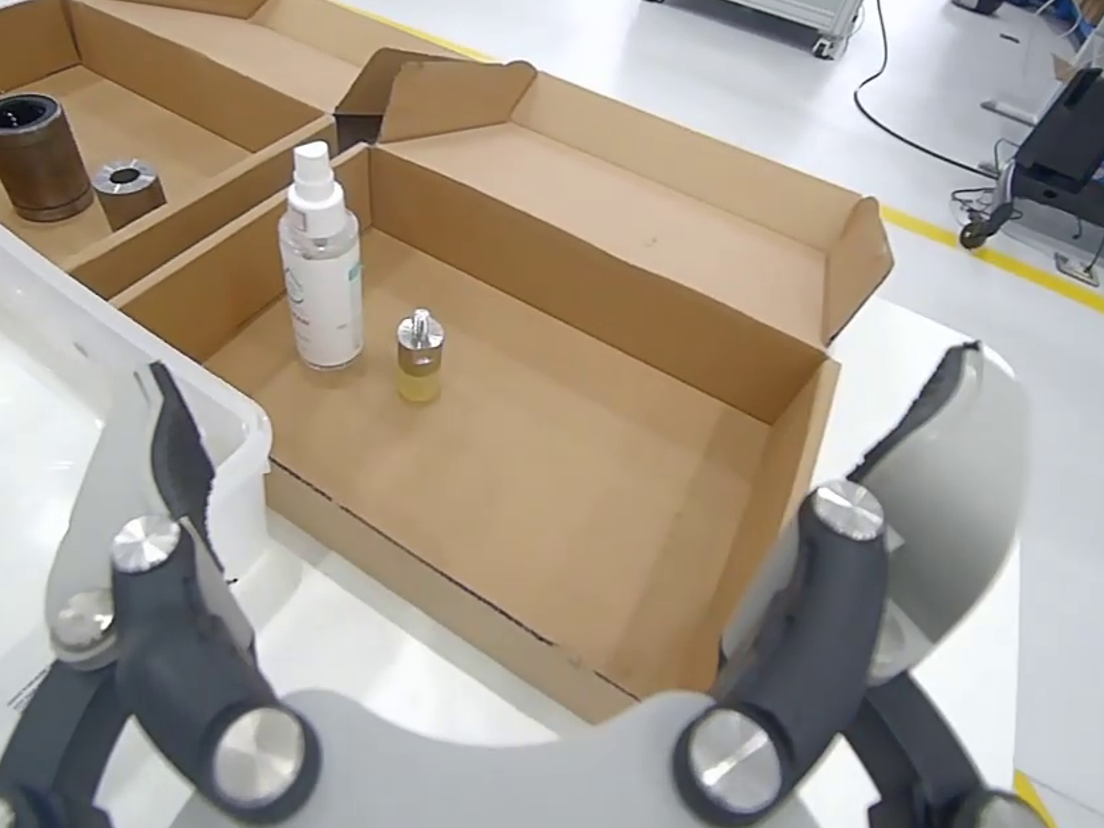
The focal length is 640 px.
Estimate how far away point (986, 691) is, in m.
0.296
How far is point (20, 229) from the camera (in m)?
0.419
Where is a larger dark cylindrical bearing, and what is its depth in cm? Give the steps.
Location: (24, 130)
Endpoints: (9, 96), (63, 218)
Size in the image = sqrt((63 - 9)^2 + (218 - 96)^2) = 133 px
True size: about 8.5 cm
Depth = focal length * true size / size in the image = 640 * 8.5 / 133 = 40.9 cm
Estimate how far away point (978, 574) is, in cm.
8.1
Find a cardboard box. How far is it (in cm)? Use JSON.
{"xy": [638, 291], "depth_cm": 38.7}
